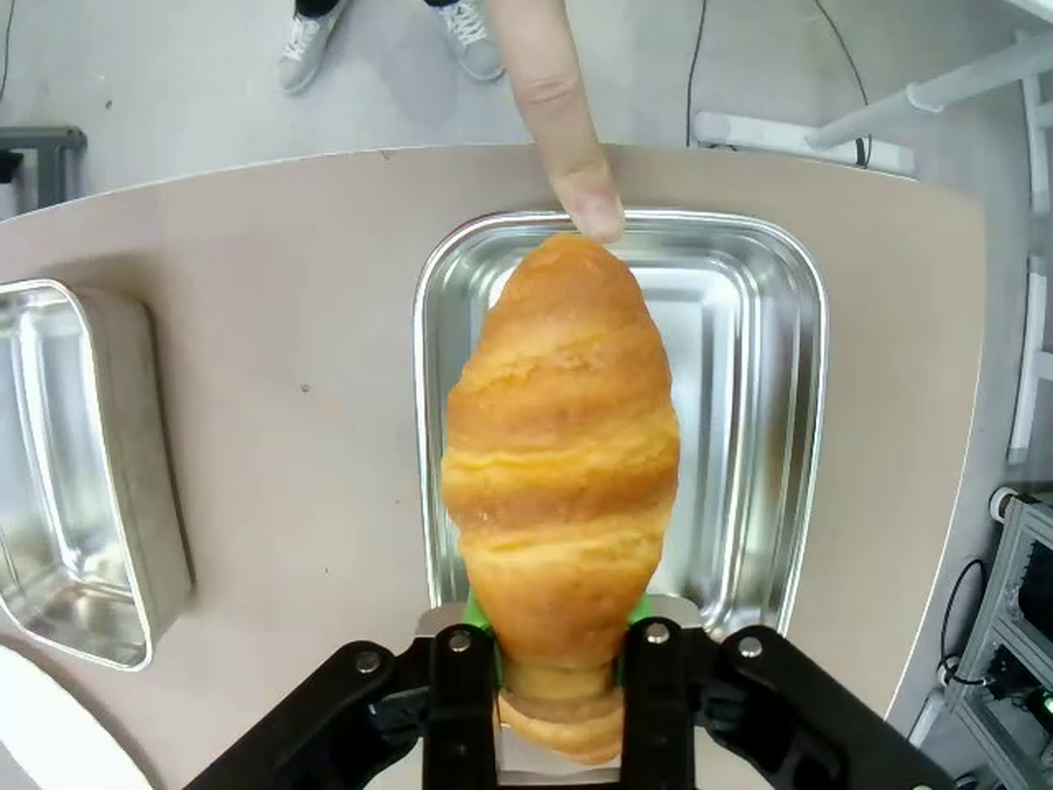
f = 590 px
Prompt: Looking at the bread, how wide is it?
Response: 0.05 m

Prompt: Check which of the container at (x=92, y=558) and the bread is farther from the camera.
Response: The container

